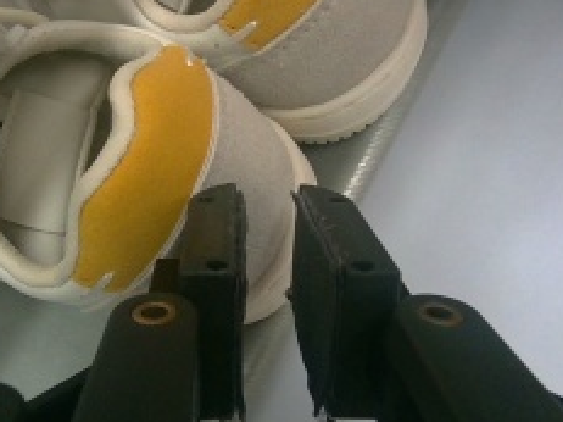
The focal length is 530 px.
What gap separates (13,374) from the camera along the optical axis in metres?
0.163

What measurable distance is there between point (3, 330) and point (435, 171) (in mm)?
146

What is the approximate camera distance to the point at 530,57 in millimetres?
158

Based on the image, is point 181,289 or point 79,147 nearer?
point 181,289

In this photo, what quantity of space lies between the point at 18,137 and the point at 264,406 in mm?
95

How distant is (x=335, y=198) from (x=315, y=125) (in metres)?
0.051

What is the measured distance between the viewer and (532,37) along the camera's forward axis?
0.522ft

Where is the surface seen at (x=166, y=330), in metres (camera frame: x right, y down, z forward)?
(-0.014, 0.015, 0.064)

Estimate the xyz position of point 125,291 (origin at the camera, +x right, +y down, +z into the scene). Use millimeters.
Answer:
(-30, 16, 99)

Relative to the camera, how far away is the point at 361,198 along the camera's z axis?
15.6cm

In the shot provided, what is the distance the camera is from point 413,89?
16.2 cm

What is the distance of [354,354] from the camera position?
0.078 m

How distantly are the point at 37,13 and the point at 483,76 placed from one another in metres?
0.121

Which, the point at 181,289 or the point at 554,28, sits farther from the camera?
the point at 554,28

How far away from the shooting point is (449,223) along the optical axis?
0.491 feet

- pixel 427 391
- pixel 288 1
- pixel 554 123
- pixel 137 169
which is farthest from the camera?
pixel 554 123

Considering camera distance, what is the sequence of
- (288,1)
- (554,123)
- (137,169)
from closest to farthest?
(137,169) < (288,1) < (554,123)

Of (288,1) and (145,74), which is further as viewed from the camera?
(288,1)

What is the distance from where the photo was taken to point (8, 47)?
0.102m

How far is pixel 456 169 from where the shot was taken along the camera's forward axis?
0.153m

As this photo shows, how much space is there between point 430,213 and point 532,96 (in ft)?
0.140

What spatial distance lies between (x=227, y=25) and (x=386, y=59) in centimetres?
4.3

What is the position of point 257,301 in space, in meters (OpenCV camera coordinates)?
(-0.006, 0.022, 0.128)
